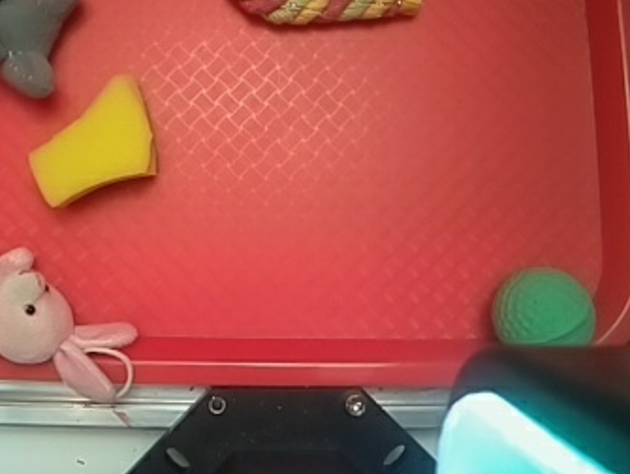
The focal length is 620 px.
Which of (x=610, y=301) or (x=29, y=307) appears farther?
(x=610, y=301)

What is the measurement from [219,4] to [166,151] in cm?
7.7

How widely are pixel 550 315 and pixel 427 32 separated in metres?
0.142

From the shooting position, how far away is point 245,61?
296 millimetres

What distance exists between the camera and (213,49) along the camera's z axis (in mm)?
293

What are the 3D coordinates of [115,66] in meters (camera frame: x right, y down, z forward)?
(-0.095, -0.082, 0.286)

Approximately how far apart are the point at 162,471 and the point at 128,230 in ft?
0.355

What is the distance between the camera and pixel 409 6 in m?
0.300

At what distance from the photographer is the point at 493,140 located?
0.313m

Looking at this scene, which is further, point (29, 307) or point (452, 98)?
point (452, 98)

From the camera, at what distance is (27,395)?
0.913 ft

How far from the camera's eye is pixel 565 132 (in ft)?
1.043

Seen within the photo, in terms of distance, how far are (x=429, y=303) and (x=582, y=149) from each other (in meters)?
0.106

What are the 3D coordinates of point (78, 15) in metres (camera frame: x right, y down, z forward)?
(-0.114, -0.108, 0.284)

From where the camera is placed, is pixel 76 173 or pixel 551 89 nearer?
pixel 76 173

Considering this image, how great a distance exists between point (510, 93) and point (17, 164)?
0.242 metres

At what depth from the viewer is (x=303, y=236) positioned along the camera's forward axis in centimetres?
29.9

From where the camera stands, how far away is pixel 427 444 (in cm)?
30.1

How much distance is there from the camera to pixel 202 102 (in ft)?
0.958

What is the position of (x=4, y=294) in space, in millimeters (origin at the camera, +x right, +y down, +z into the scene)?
(-128, 25, 244)

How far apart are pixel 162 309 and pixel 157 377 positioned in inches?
1.28
